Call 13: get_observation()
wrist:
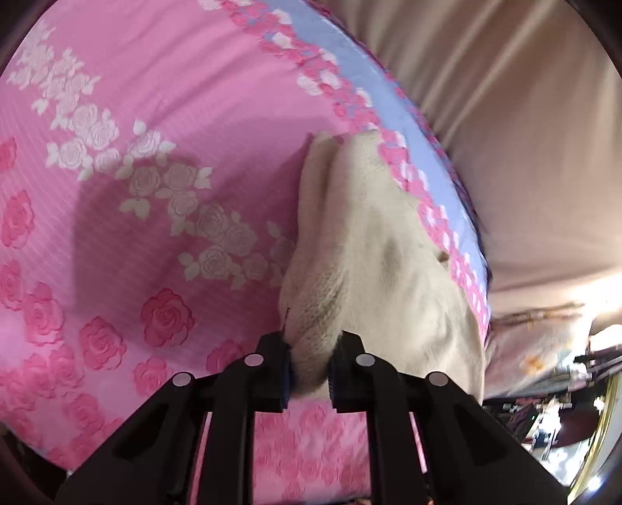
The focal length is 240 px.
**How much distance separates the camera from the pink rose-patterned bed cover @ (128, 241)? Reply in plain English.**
I'd say 4.8 inches.

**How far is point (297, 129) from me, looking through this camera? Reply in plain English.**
8.9 inches.

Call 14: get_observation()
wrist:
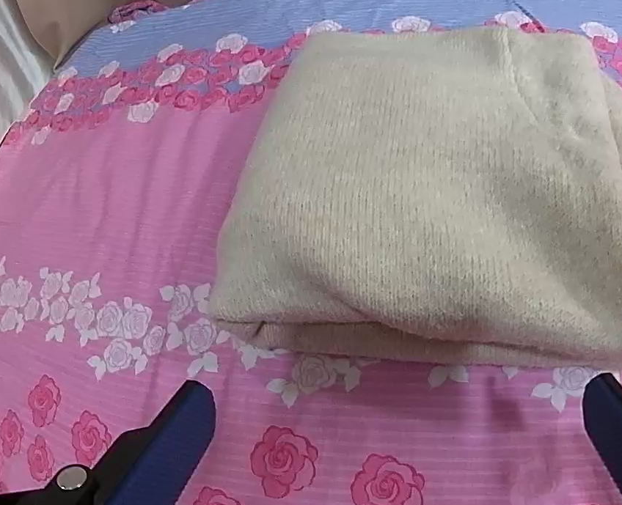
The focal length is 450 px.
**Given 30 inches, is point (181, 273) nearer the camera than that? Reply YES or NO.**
YES

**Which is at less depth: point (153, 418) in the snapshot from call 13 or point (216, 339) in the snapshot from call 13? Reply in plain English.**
Point (153, 418) in the snapshot from call 13, by the look of it.

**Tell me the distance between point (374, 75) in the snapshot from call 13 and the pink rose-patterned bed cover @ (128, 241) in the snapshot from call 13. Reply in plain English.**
The distance is about 19.1 inches.

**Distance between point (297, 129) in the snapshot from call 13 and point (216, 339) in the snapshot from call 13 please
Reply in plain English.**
Somewhere around 8.3 inches.

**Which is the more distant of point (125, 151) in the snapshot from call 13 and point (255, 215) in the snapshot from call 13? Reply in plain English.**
Point (255, 215) in the snapshot from call 13 is further.

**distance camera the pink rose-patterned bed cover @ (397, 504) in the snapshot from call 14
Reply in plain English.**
Somewhere near 7.7 inches.

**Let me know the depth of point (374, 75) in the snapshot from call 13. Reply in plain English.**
Looks like 14.3 inches.

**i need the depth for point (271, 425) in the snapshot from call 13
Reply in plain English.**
Maybe 6.8 inches.

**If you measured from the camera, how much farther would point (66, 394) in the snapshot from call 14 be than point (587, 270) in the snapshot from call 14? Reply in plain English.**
4.7 inches behind.

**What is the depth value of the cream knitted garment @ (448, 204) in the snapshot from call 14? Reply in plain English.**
Looks like 7.5 inches.

